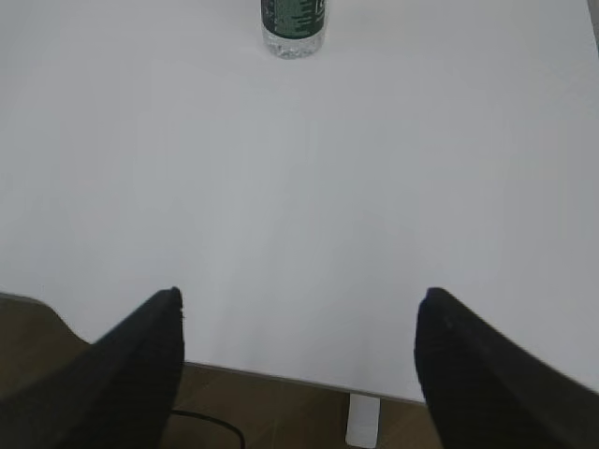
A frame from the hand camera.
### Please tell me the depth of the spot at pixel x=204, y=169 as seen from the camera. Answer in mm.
Somewhere near 385 mm.

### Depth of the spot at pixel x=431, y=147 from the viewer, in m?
Somewhere near 0.403 m.

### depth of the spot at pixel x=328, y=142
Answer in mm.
Around 402 mm.

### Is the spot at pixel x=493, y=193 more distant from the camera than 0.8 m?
no

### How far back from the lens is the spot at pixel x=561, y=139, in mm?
Maybe 411 mm.

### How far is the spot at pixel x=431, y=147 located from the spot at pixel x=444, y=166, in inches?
My estimate is 0.9 in.

